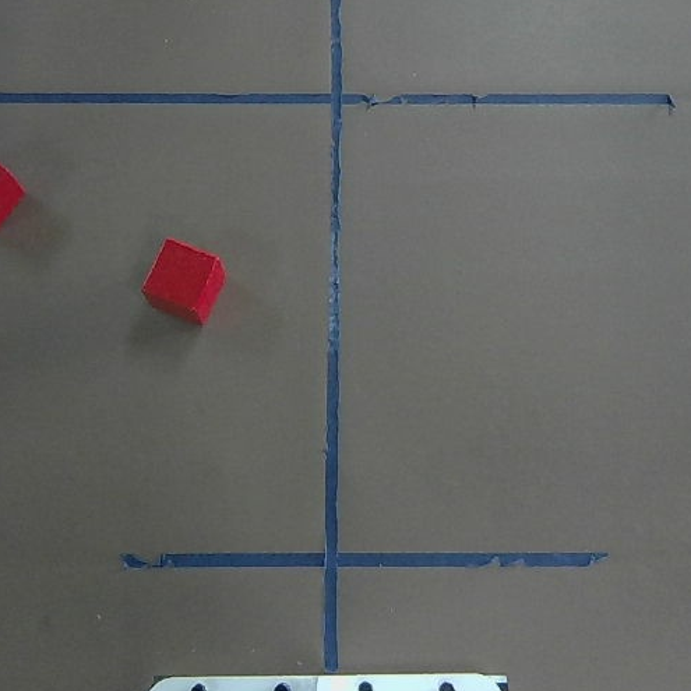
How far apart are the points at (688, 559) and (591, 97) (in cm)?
40.4
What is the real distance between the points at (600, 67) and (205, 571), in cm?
55.8
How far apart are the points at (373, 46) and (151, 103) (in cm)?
21.3
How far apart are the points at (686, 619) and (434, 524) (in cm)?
20.1
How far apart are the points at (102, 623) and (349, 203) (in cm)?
39.0
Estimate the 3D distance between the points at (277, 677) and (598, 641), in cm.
24.2
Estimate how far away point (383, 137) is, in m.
0.885
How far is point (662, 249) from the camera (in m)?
0.851
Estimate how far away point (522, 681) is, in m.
0.727
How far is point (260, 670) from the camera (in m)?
0.723
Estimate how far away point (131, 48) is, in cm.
92.0
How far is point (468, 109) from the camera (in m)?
0.895
